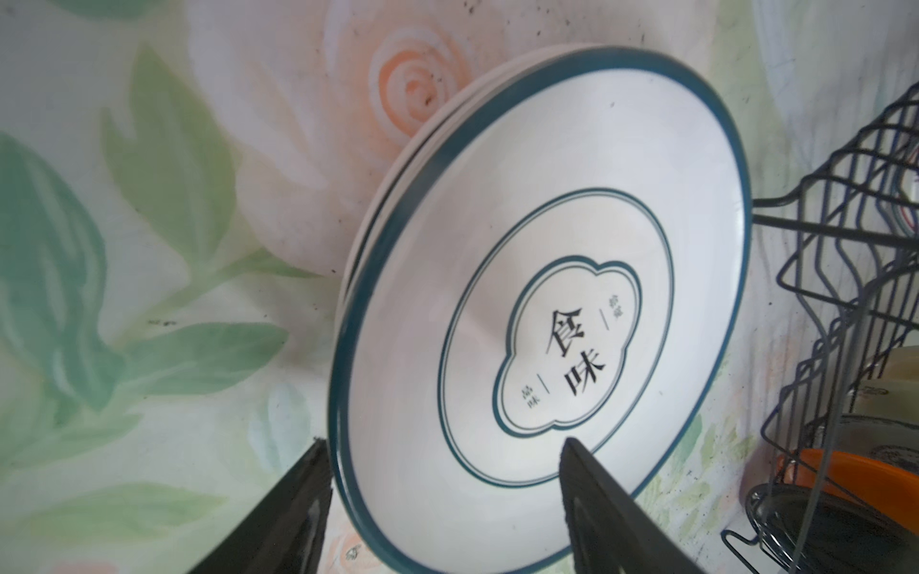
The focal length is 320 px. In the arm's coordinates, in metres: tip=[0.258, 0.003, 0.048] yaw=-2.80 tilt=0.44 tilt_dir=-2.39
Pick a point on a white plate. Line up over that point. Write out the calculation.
White plate: at (556, 259)
Going straight down, the gripper lands at: (432, 437)
Gap right in the image: about 0.048 m
Gap up in the image: about 0.050 m
Image right, in the arm's axes = (cos(yaw), sin(yaw)) = (cos(-2.80), sin(-2.80)) = (-0.942, -0.335)
Image up, in the arm's axes = (-sin(yaw), cos(yaw)) = (0.335, -0.942)
Move = gap right * image right + gap up * image up = 0.048 * (-0.942, -0.335) + 0.050 * (0.335, -0.942) = (-0.028, -0.063) m
Target = tip + move = (0.258, 0.003) + (-0.028, -0.063) = (0.230, -0.060) m
Distance to move = sqrt((-0.028)^2 + (-0.063)^2) = 0.069 m
Lined up before the move (within 0.02 m)? 0.069 >= 0.02, so no
